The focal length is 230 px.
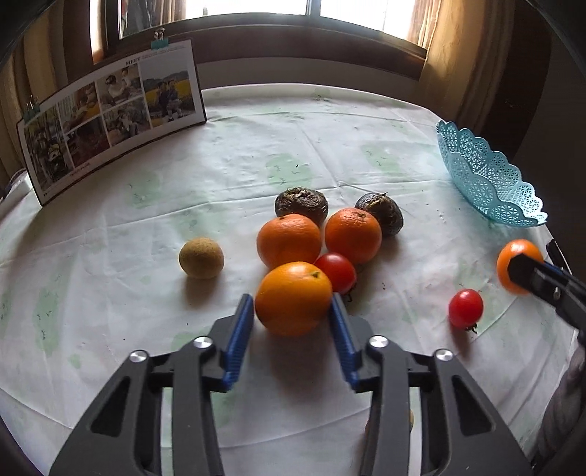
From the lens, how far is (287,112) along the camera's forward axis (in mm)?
309

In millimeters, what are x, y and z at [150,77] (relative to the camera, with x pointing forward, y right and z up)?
(198, -191, 224)

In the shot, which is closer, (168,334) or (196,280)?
(168,334)

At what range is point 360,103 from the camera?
38.7 centimetres

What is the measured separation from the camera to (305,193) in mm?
162

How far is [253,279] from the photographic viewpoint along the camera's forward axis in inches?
5.60

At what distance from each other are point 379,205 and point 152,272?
0.175 meters

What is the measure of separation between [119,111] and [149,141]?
7.0 centimetres

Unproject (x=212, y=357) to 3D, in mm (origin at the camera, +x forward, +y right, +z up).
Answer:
(72, -28, -42)

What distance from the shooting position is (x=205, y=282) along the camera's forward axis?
13.8cm

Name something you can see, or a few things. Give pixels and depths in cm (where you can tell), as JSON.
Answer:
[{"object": "tan round fruit", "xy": [200, 257], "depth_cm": 12.7}, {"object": "orange", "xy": [293, 297], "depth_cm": 10.1}, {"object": "basket", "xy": [487, 176]}, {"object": "red tomato", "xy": [338, 271], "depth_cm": 12.5}, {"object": "photo calendar", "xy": [110, 121]}]

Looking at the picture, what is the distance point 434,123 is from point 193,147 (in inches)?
20.79

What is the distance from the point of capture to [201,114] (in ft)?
0.900

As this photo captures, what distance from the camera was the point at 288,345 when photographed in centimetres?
11.8

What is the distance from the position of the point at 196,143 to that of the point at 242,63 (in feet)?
1.587

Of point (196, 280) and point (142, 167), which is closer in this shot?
point (196, 280)

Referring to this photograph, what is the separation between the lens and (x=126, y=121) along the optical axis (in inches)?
8.33

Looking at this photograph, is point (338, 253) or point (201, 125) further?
point (201, 125)
